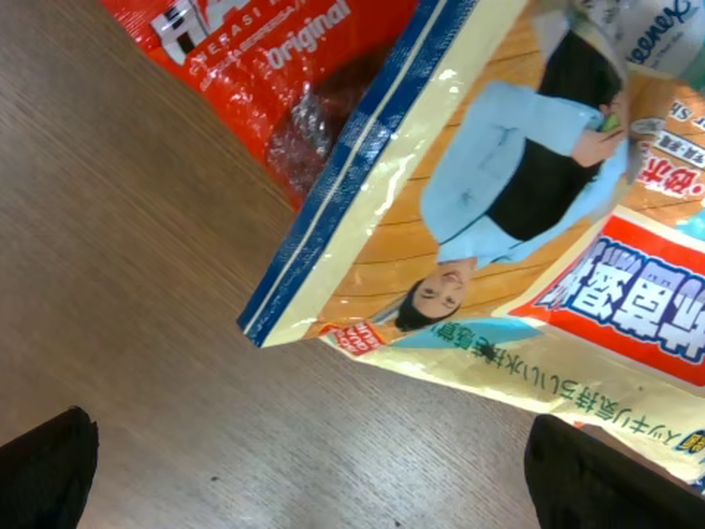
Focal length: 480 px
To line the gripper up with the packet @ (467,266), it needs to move forty-four millimetres to the right.
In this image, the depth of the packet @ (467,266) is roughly one hundred thirty-one millimetres.
